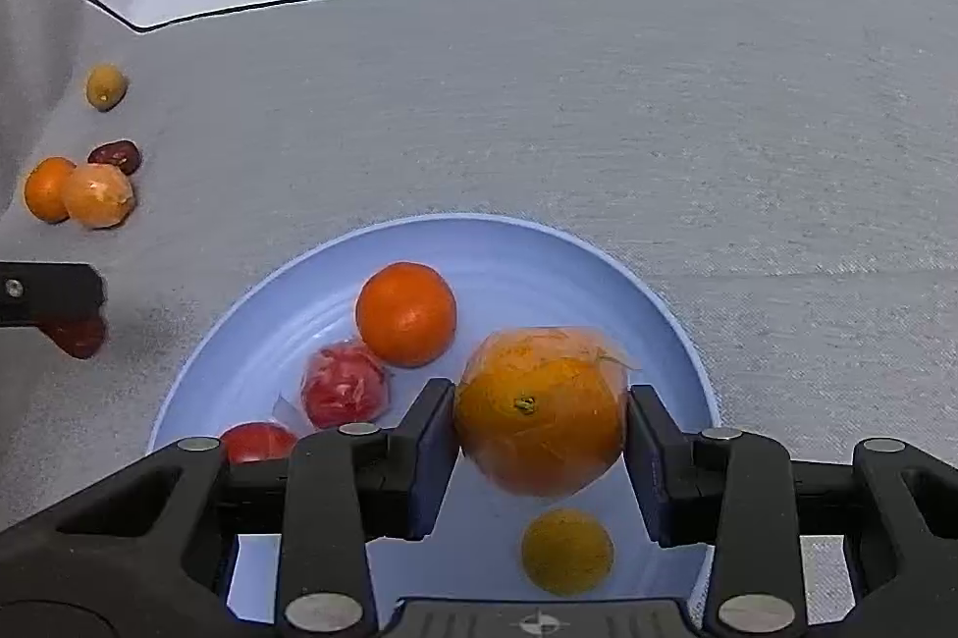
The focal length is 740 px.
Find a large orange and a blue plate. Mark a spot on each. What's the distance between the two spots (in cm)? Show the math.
Large orange: at (540, 410), depth ≈ 13.0 cm
Blue plate: at (550, 258), depth ≈ 26.2 cm
Difference in the image plane ≈ 2.2 cm
Depth difference = 26.2 - 13.0 = 13.2 cm
Total distance = √(difference in the image plane² + depth difference²) = √(2.2² + 13.2²) = 13.4 cm
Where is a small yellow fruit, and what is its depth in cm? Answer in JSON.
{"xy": [105, 83], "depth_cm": 41.0}
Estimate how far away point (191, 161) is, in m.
0.368
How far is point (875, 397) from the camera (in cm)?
22.4
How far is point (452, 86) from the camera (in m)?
0.361
